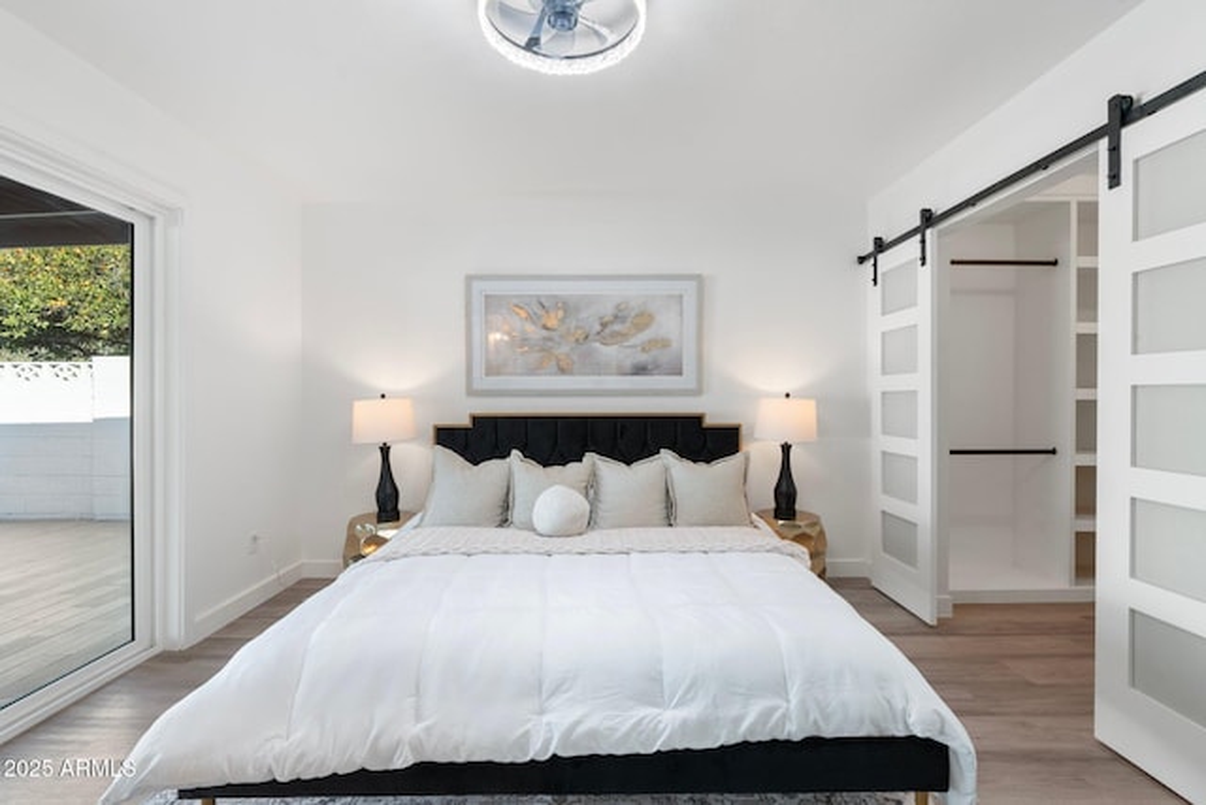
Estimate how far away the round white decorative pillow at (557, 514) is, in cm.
289.8
